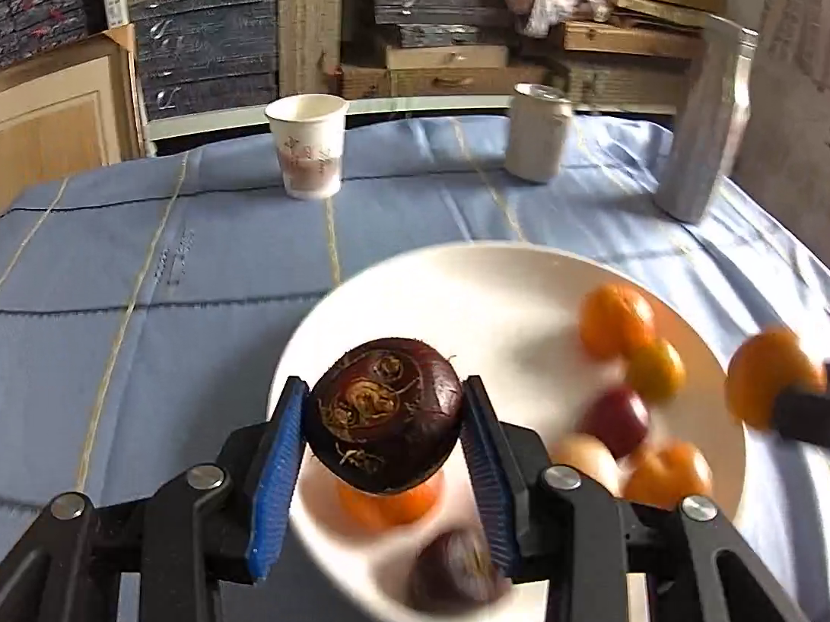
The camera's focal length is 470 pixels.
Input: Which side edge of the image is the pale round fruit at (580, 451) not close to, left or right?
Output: left
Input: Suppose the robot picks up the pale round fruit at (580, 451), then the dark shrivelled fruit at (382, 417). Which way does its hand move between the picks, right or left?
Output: left
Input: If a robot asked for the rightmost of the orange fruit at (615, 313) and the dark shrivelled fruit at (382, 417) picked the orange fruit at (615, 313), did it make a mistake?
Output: no
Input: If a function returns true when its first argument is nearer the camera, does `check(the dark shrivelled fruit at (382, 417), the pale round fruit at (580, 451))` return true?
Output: yes
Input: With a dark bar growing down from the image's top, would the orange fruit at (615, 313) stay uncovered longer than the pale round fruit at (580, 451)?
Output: no
